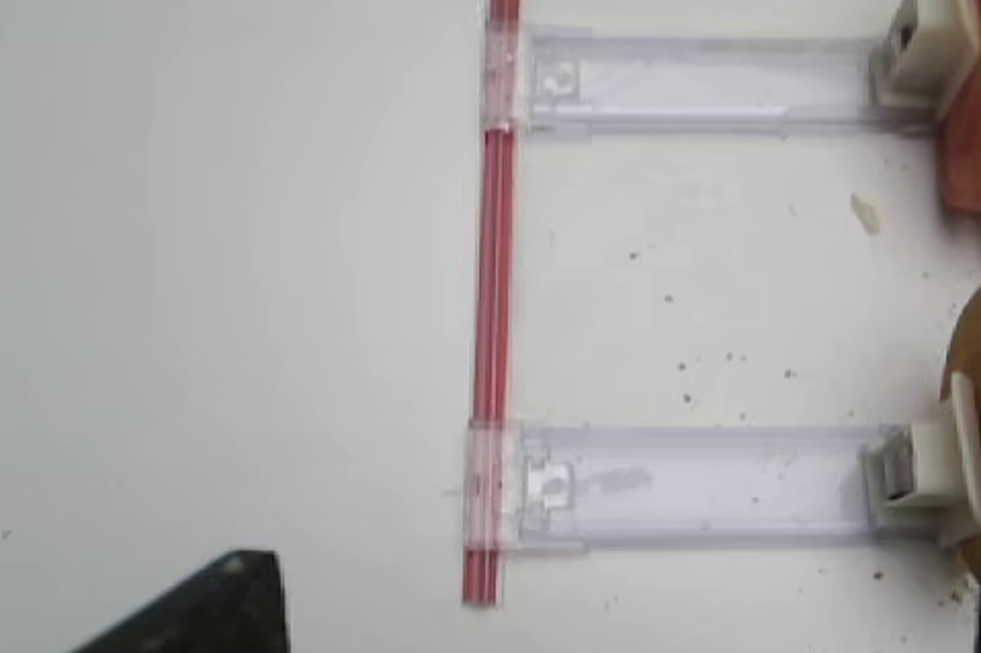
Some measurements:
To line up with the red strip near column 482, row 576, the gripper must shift left.
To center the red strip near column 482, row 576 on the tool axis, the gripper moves 4 cm to the left and 9 cm down.
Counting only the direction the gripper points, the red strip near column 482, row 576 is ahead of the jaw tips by 15 cm.
